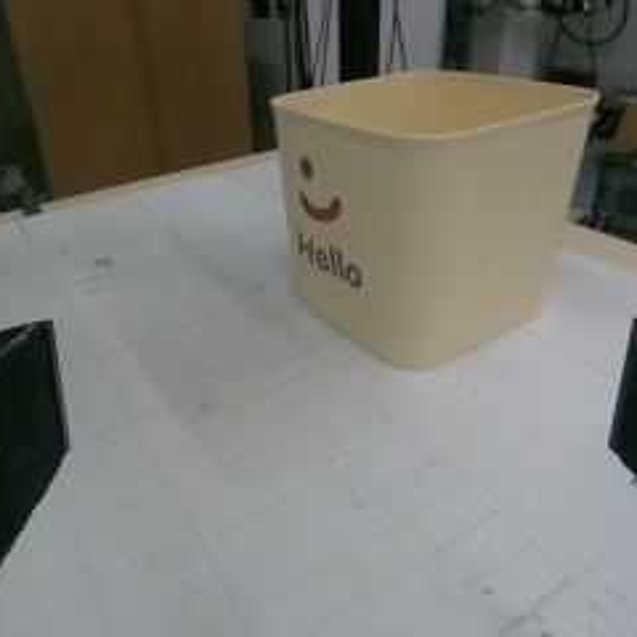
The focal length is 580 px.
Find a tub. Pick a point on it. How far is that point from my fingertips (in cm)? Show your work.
Where the fingertips would meet: at (320, 351), depth ≈ 11.2 cm
Tub: at (436, 205), depth ≈ 29.7 cm
Ahead = object depth - fingertip depth = 29.7 - 11.2 = 18.5 cm
Right of the fingertips ≈ 7.4 cm
Down from the fingertips ≈ -6.4 cm
Straight-line distance = √(ahead² + right² + down²) = √(18.5² + 7.4² + (-6.4)²) = 20.9 cm
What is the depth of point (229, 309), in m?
0.435
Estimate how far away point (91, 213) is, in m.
0.644
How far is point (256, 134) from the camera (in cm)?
231.0
